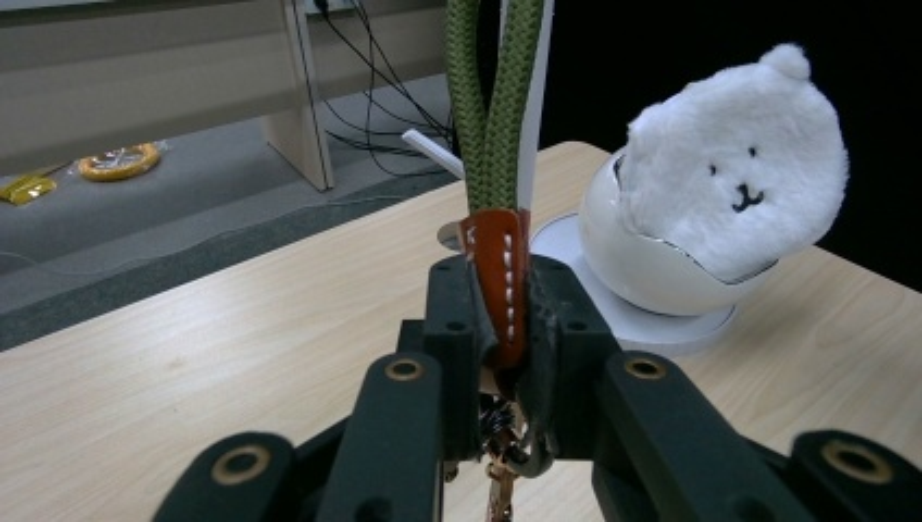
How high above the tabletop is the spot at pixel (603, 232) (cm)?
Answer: 8.0 cm
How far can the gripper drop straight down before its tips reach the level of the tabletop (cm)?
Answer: 18.1 cm
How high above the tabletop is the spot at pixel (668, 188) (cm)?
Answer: 12.0 cm
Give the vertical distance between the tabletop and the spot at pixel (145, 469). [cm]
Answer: 0.0 cm
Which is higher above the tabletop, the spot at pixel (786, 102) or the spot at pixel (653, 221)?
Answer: The spot at pixel (786, 102)
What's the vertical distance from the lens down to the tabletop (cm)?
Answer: 25.6 cm
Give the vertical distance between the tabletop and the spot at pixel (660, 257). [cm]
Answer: 8.5 cm
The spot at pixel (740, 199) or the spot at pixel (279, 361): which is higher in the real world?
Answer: The spot at pixel (740, 199)
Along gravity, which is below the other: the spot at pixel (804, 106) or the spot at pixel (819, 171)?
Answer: The spot at pixel (819, 171)
